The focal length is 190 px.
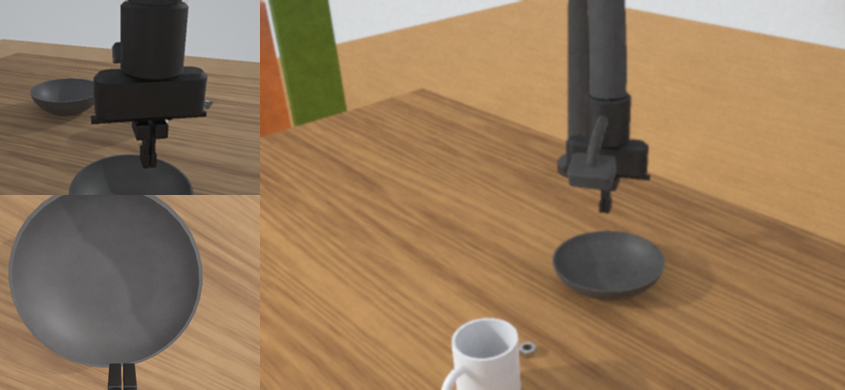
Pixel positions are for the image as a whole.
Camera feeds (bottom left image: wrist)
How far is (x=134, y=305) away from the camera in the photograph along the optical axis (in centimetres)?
20.2

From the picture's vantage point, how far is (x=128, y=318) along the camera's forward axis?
0.204 metres

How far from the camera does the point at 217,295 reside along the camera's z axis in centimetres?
20.8

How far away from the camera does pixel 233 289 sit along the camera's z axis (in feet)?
0.677

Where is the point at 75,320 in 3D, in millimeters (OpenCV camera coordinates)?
(-57, 29, 197)

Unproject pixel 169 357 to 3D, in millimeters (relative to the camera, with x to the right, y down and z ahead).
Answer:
(47, 78, 232)

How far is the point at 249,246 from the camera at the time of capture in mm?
192

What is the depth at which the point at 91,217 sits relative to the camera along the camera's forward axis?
16.3 cm

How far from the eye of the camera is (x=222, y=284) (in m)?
0.204

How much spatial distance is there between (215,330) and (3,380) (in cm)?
26.5

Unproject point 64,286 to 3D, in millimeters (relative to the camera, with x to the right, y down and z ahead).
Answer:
(-67, -6, 189)

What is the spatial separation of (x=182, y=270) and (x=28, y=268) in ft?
0.447

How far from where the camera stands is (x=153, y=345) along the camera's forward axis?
0.616 feet

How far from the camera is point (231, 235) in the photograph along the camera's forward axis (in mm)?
187
